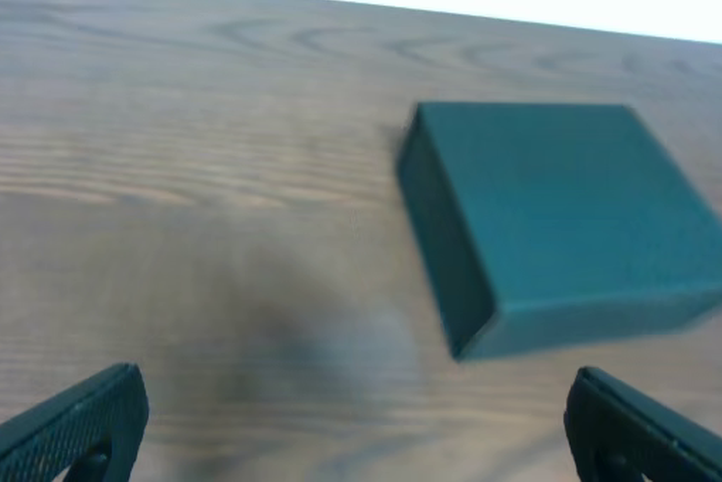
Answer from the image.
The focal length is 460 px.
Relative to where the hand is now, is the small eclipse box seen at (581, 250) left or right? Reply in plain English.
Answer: To reach the small eclipse box, the hand has to go right.
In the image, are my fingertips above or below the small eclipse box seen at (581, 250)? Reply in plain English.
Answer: The fingertips appear below the small eclipse box seen at (581, 250) in the image.
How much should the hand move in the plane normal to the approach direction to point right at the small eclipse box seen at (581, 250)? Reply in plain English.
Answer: The alignment correction needed for the small eclipse box seen at (581, 250) in the gripper frame is 14.5 centimetres right and 6.8 centimetres down.
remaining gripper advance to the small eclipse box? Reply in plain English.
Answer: For the fingertips to be even with the small eclipse box, the arm must advance 18.4 centimetres.
